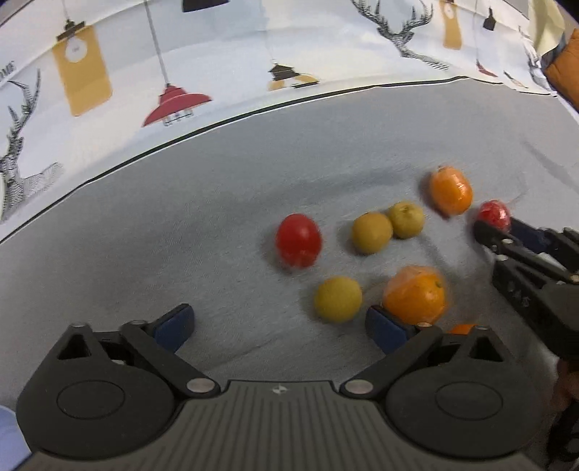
[INFO] the red fruit near (x=298, y=237)–the small yellow fruit near (x=338, y=296) distance (meters): 0.039
[INFO] width across the red fruit near (x=298, y=237) (meters): 0.027
